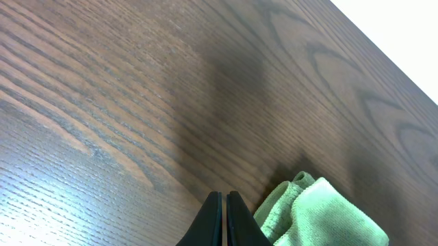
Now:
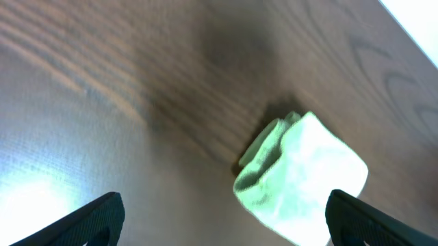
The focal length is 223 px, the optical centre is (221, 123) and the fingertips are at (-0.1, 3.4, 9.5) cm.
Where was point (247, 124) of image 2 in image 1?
[256, 182]
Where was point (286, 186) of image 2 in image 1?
out of view
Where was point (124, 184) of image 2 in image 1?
out of view
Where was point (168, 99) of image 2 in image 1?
[175, 159]
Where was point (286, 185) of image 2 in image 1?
out of view
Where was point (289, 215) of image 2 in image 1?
out of view
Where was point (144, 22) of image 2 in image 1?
[155, 84]
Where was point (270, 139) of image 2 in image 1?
[280, 203]
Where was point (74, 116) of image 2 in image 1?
[80, 177]
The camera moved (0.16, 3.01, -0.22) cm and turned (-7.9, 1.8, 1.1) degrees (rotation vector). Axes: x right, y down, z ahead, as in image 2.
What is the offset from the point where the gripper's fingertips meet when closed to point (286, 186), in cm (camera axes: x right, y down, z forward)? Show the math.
Match in image 1: out of view, so can't triangulate
Estimated depth ≈ 22.5 cm
Right of the camera = (x − centre x) × depth / focal length = (286 − 221) × 22.5 / 223 = 6.6 cm
Down from the camera = (y − centre y) × depth / focal length = (186 − 123) × 22.5 / 223 = 6.4 cm
Offset = (right, down, depth) − fingertips = (6.6, 6.4, 22.5) − (-0.1, 3.4, 9.5) = (6.7, 3.0, 13.0) cm
Would the fingertips close on that exact spot? no
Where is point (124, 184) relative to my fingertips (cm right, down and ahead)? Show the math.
Match in image 1: out of view, so can't triangulate
Estimated depth ≈ 20.8 cm
Right of the camera = (x − centre x) × depth / focal length = (124 − 221) × 20.8 / 223 = -9.0 cm
Down from the camera = (y − centre y) × depth / focal length = (184 − 123) × 20.8 / 223 = 5.7 cm
Offset = (right, down, depth) − fingertips = (-9.0, 5.7, 20.8) − (-0.1, 3.4, 9.5) = (-8.9, 2.3, 11.3) cm
Would the fingertips close on that exact spot? no
